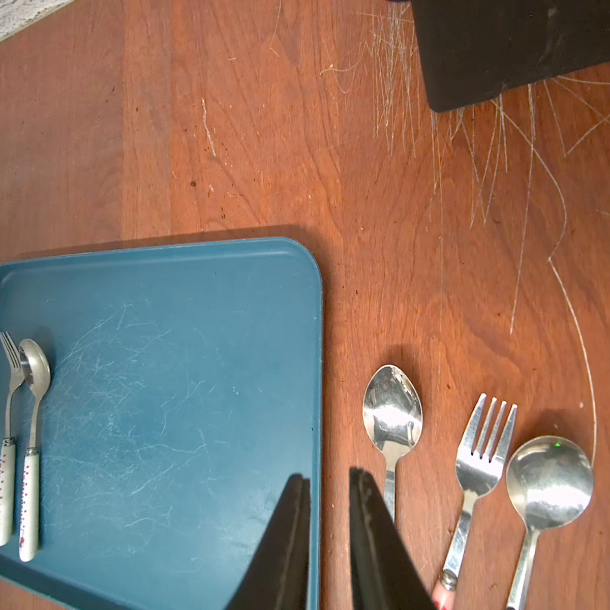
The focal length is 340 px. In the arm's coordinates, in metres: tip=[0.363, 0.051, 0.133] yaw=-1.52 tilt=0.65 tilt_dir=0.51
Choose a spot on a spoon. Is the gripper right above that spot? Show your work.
Spoon: at (550, 471)
Where the gripper would land: (337, 496)
Offset right in the picture ~ 0.074 m
Offset up in the picture ~ -0.017 m (measured in the arm's xy plane; from this camera angle, the point appears above the landing spot)
Picture right, in the arm's axes = (cos(yaw), sin(yaw)) = (cos(-1.52), sin(-1.52)) = (0.051, -0.999)
Picture up, in the arm's axes = (-sin(yaw), cos(yaw)) = (0.999, 0.051)
Move = offset right * picture right + offset up * picture up = 0.074 * (0.051, -0.999) + (-0.017) * (0.999, 0.051) = (-0.013, -0.075) m
Goal = tip + move = (0.363, 0.051) + (-0.013, -0.075) = (0.350, -0.024) m
Length of the move = sqrt((-0.013)**2 + (-0.075)**2) = 0.076 m
Lined up (within 0.02 m)? 0.076 >= 0.02, so no
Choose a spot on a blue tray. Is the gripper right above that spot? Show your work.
Blue tray: at (177, 335)
Where the gripper would land: (337, 496)
Offset right in the picture ~ -0.173 m
Offset up in the picture ~ 0.044 m
Picture right, in the arm's axes = (cos(yaw), sin(yaw)) = (cos(-1.52), sin(-1.52)) = (0.051, -0.999)
Picture up, in the arm's axes = (-sin(yaw), cos(yaw)) = (0.999, 0.051)
Move = offset right * picture right + offset up * picture up = -0.173 * (0.051, -0.999) + 0.044 * (0.999, 0.051) = (0.035, 0.175) m
Goal = tip + move = (0.363, 0.051) + (0.035, 0.175) = (0.398, 0.226) m
Length of the move = sqrt(0.035**2 + 0.175**2) = 0.178 m
Lined up (within 0.02 m)? 0.178 >= 0.02, so no
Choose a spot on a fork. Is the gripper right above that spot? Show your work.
Fork: at (8, 452)
Where the gripper would land: (337, 496)
Offset right in the picture ~ -0.364 m
Offset up in the picture ~ -0.057 m (measured in the arm's xy plane; from this camera angle, the point appears above the landing spot)
Picture right, in the arm's axes = (cos(yaw), sin(yaw)) = (cos(-1.52), sin(-1.52)) = (0.051, -0.999)
Picture up, in the arm's axes = (-sin(yaw), cos(yaw)) = (0.999, 0.051)
Move = offset right * picture right + offset up * picture up = -0.364 * (0.051, -0.999) + (-0.057) * (0.999, 0.051) = (-0.076, 0.361) m
Goal = tip + move = (0.363, 0.051) + (-0.076, 0.361) = (0.287, 0.412) m
Length of the move = sqrt((-0.076)**2 + 0.361**2) = 0.369 m
Lined up (within 0.02 m)? 0.369 >= 0.02, so no
